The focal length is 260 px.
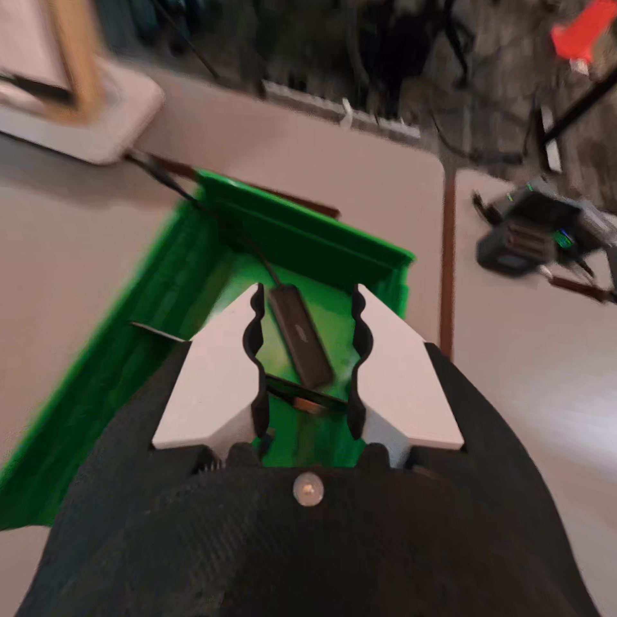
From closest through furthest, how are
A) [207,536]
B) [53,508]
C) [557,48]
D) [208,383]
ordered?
[207,536]
[208,383]
[53,508]
[557,48]

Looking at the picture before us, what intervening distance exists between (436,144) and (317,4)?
1.289 metres

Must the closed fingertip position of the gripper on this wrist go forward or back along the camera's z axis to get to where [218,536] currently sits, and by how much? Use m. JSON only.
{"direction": "back", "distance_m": 0.109}

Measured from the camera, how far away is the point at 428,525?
45 mm

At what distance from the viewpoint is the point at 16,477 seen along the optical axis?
154mm

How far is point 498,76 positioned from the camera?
181.2cm

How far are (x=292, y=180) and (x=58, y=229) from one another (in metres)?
0.292

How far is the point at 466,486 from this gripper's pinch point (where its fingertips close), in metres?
0.116

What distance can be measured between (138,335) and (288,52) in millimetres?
2040

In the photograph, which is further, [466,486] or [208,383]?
[208,383]

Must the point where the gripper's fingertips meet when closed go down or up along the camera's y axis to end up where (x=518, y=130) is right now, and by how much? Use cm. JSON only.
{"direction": "up", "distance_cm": 112.6}

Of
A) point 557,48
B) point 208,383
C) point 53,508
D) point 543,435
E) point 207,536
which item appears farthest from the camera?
point 557,48

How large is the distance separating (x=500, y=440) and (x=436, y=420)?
14 millimetres

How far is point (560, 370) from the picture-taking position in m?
0.347

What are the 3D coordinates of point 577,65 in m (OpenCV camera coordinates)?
(2.092, -1.888, 2.010)

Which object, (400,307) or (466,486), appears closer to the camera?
(466,486)

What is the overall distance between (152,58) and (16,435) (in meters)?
1.913

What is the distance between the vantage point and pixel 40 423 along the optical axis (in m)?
0.158

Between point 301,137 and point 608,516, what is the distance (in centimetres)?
62.3

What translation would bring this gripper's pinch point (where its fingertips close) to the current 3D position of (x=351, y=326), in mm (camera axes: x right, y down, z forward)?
(52, 36, 164)

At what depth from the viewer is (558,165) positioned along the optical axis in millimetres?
1567

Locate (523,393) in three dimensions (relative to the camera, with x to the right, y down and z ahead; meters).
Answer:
(0.273, 0.108, 0.329)

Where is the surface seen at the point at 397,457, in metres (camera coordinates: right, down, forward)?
(0.023, 0.038, 0.066)

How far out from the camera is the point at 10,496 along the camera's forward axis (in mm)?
154

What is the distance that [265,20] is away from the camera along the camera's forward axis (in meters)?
1.599

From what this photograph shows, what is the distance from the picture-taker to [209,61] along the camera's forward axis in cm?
142.3

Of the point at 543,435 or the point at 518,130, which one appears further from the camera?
the point at 518,130
